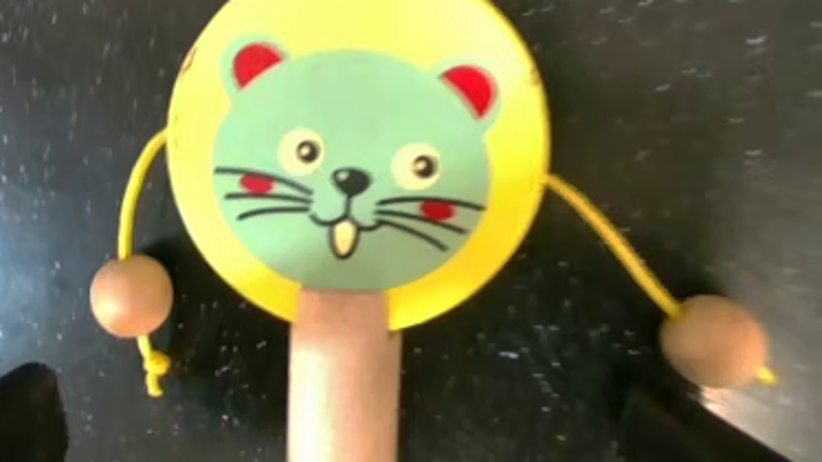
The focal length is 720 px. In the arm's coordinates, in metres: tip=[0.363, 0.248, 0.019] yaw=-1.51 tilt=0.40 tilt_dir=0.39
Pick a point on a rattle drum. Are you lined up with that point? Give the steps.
Rattle drum: pixel (359, 179)
Going straight down, the gripper lands at: (352, 383)
Gap right in the image ≈ 0.001 m
Gap up in the image ≈ 0.029 m
Image right, in the arm's axes = (cos(yaw), sin(yaw)) = (cos(-1.51), sin(-1.51)) = (0.061, -0.998)
Image up, in the arm's axes = (-sin(yaw), cos(yaw)) = (0.998, 0.061)
Move = gap right * image right + gap up * image up = 0.001 * (0.061, -0.998) + 0.029 * (0.998, 0.061) = (0.029, 0.001) m
New position = tip + move = (0.363, 0.248) + (0.029, 0.001) = (0.392, 0.249) m
Distance to move = sqrt(0.029^2 + 0.001^2) = 0.029 m
Lined up (within 0.02 m)? 0.029 >= 0.02, so no
